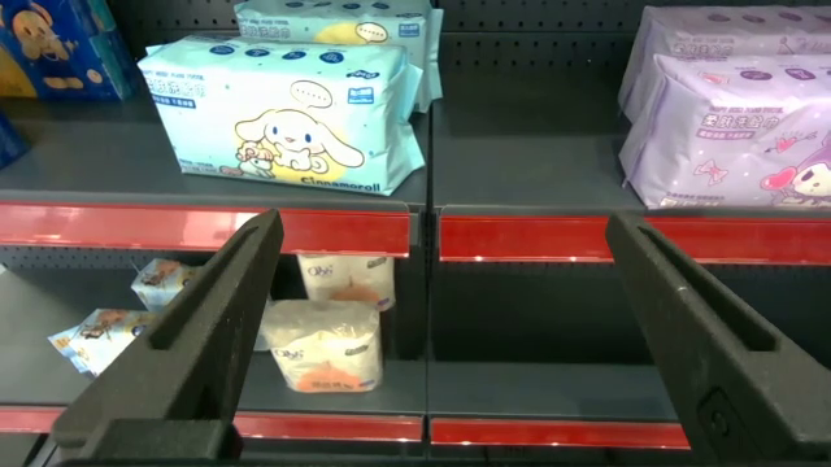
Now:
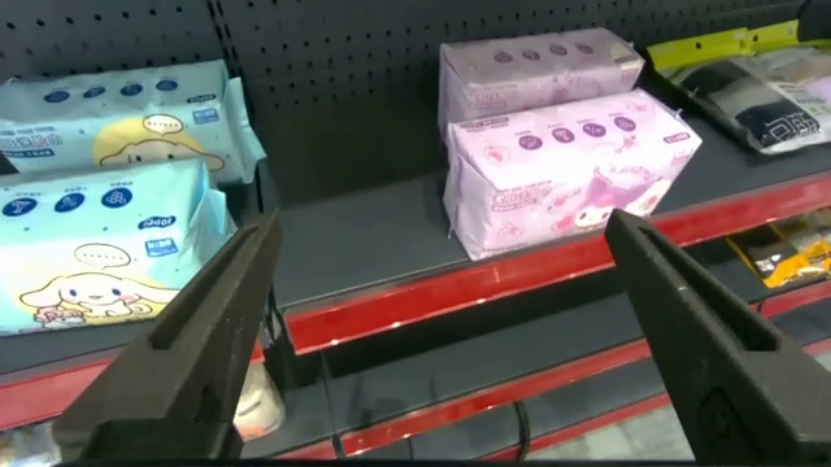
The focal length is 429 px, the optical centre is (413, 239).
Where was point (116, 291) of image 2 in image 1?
[308, 137]
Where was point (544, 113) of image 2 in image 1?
[773, 57]
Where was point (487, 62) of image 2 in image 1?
[699, 20]
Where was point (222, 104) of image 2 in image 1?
[425, 22]
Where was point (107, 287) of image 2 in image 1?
[303, 130]
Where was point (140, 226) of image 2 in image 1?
[348, 75]
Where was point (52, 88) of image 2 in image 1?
[291, 0]
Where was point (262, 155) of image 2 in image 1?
[440, 95]
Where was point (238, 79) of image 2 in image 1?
[440, 11]
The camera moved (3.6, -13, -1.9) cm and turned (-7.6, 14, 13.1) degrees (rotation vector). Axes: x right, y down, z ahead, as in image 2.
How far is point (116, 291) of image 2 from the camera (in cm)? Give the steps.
In image 1: (308, 137)
Lens distortion: small
Without the rotation = (308, 137) rotated by (7.6, -14, -13.1) degrees = (149, 104)
Shift in y = 104 - 291 = -187 px
Pixels from centre = 104 - 239 = -135 px
Depth = (focal length * move down - pixels from centre * move ahead) / shift = (429 * (-13) - (-135) * (-1.9)) / (-187) = (-5577 - 256.5) / (-187) = -5833.5 / (-187) = 31.2 cm
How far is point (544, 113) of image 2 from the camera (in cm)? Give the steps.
In image 1: (773, 57)
Lens distortion: small
Without the rotation = (773, 57) rotated by (7.6, -14, -13.1) degrees = (591, -43)
Shift in y = -43 - 113 = -156 px
Pixels from centre = -43 - 239 = -282 px
Depth = (focal length * move down - pixels from centre * move ahead) / shift = (429 * (-13) - (-282) * (-1.9)) / (-156) = (-5577 - 535.8) / (-156) = -6112.8 / (-156) = 39.2 cm
